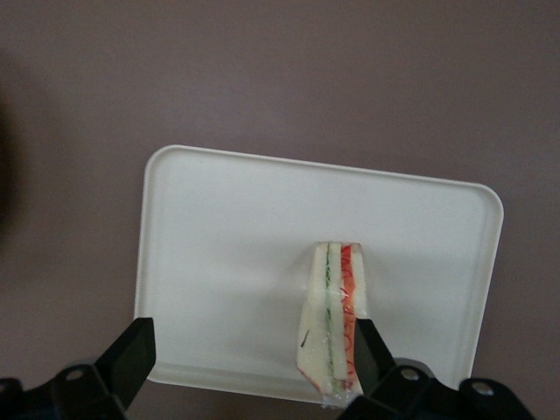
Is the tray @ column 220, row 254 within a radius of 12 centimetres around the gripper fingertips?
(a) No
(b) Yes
(a)
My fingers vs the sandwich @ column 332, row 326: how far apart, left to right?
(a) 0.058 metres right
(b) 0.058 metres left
(a)
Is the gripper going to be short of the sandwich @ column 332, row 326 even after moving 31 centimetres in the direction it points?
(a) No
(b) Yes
(a)
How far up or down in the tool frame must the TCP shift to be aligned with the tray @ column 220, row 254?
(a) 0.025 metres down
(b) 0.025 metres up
(a)
